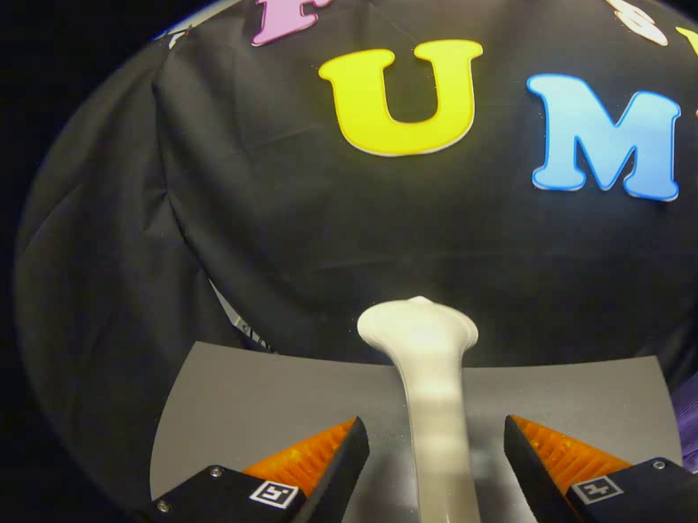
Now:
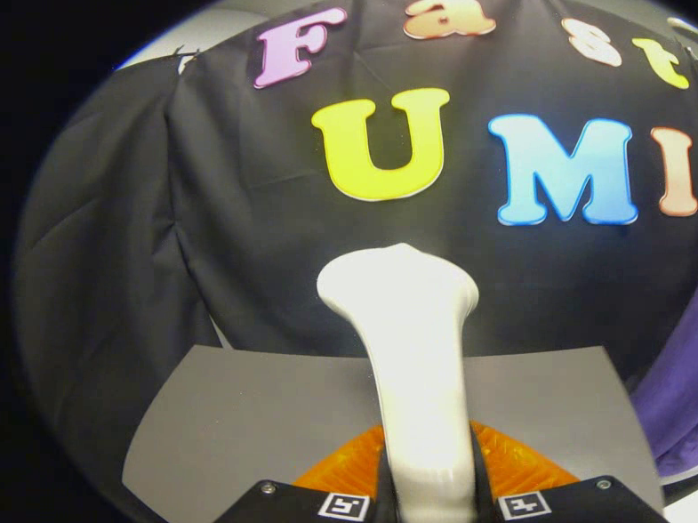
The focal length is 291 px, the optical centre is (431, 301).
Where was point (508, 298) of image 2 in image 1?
[535, 267]
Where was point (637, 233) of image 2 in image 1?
[674, 211]
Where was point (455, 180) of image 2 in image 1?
[486, 137]
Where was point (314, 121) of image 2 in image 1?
[322, 72]
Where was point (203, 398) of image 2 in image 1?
[213, 408]
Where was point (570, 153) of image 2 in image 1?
[616, 121]
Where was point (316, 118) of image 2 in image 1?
[325, 69]
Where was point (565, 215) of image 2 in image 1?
[604, 184]
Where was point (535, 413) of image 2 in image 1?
[584, 438]
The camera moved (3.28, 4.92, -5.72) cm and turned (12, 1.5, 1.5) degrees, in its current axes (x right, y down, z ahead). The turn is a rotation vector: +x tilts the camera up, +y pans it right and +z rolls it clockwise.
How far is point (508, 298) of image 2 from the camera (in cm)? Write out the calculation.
Match in image 1: (535, 267)
Lens distortion: too large to triangulate
Estimated depth ≈ 73.6 cm
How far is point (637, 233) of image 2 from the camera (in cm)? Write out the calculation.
Match in image 1: (674, 211)
Lens distortion: too large to triangulate
Estimated depth ≈ 61.2 cm
